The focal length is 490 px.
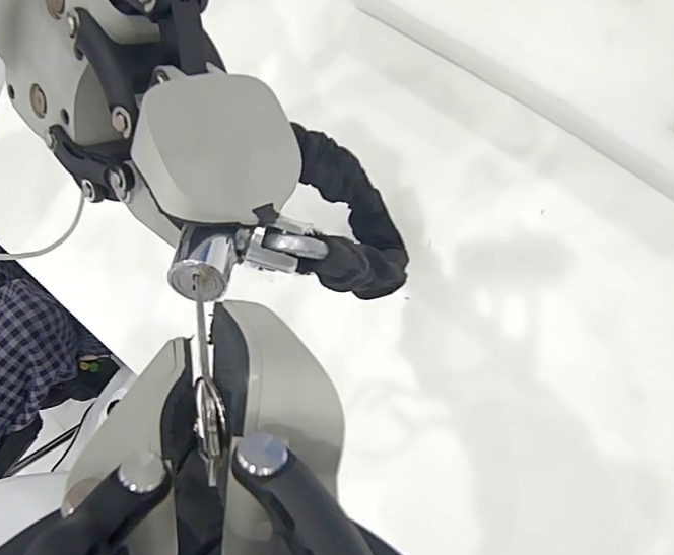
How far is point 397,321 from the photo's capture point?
43.0 cm

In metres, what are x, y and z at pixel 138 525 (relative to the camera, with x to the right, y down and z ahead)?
(-0.031, 0.039, 0.069)

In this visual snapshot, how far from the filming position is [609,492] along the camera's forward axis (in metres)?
0.384

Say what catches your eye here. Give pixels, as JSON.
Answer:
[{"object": "black cable", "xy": [360, 214]}]

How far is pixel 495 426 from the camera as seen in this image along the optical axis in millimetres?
407

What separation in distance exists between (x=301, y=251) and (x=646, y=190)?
32.2cm

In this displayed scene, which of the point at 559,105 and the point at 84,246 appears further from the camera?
the point at 84,246

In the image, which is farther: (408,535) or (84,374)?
(84,374)

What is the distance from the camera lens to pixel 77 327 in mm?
824

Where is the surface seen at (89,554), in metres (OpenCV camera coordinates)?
(-0.035, 0.040, 0.061)

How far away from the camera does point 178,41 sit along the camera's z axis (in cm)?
14.5

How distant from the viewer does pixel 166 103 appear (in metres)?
0.137

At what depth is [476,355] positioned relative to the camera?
1.357 ft

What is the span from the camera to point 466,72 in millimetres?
421

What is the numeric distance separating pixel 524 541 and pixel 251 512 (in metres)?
0.395

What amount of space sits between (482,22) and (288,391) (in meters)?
0.368

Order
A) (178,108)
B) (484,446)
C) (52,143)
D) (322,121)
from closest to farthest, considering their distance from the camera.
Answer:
(178,108) < (52,143) < (484,446) < (322,121)

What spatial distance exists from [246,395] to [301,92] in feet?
1.330
